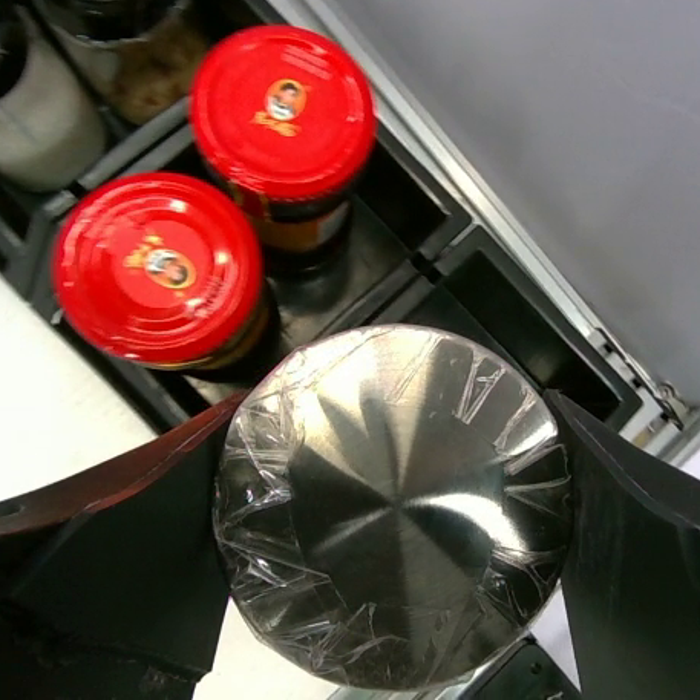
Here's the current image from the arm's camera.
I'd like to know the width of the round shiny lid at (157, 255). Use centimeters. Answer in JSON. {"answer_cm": 6.6}
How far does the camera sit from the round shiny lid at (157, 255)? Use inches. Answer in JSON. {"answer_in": 7.8}
